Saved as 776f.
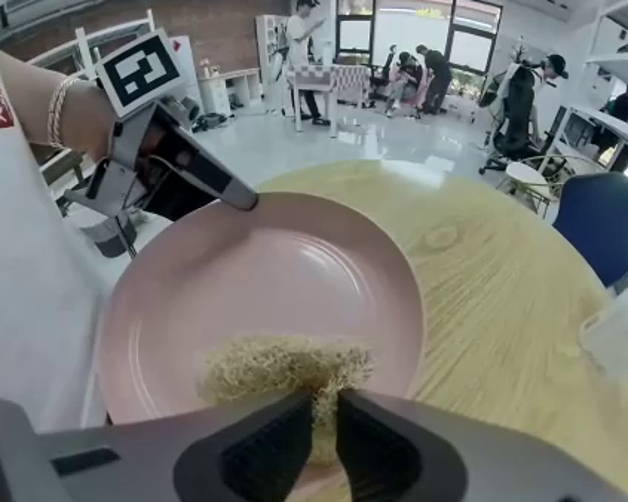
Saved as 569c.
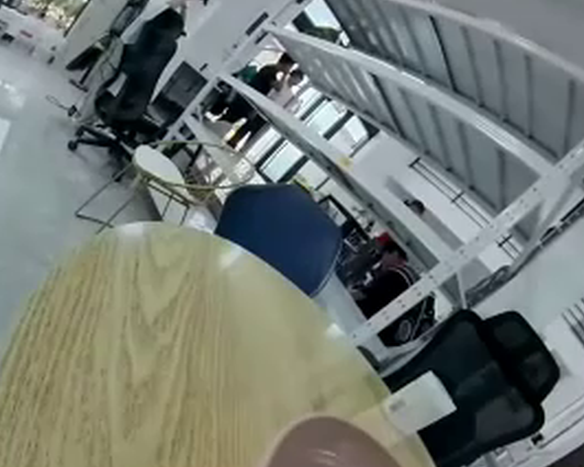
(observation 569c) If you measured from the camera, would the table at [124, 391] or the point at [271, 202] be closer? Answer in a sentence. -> From the camera's viewpoint, the closer of the table at [124, 391] and the point at [271, 202] is the table at [124, 391].
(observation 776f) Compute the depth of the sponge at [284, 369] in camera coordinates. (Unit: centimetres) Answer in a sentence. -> The sponge at [284, 369] is at a depth of 10.3cm.
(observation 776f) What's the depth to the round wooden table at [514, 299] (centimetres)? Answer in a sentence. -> The round wooden table at [514, 299] is at a depth of 17.4cm.
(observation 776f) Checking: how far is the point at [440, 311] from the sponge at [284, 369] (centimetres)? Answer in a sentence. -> Measured point to point, the point at [440, 311] and the sponge at [284, 369] are 14.3cm apart.
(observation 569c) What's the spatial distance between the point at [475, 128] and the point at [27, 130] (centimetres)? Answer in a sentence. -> Going straight from the point at [475, 128] to the point at [27, 130] covers 250.5cm.
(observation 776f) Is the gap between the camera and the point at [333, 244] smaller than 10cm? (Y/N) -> N
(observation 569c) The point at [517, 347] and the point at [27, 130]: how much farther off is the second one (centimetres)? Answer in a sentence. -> Subtracting the depth of the point at [517, 347] from that of the point at [27, 130] gives 85.4cm.
